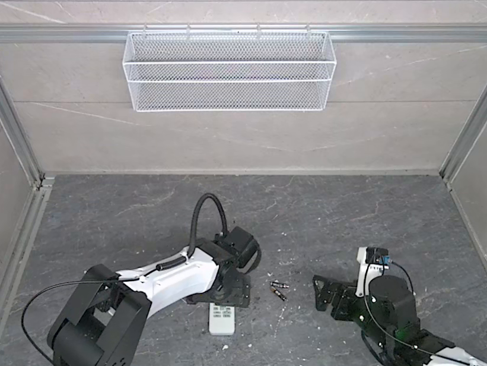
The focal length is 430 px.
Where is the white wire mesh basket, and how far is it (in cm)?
(192, 79), 89.6 cm
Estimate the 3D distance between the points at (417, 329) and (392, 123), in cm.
63.3
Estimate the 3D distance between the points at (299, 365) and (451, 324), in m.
0.359
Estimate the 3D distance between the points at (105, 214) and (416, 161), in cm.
89.2
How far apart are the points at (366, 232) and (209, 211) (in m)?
0.409
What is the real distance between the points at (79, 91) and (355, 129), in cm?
71.6
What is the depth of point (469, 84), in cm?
105.0
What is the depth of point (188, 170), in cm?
126.5
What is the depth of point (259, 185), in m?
1.210
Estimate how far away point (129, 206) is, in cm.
116.1
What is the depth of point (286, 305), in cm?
97.3
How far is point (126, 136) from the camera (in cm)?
115.5
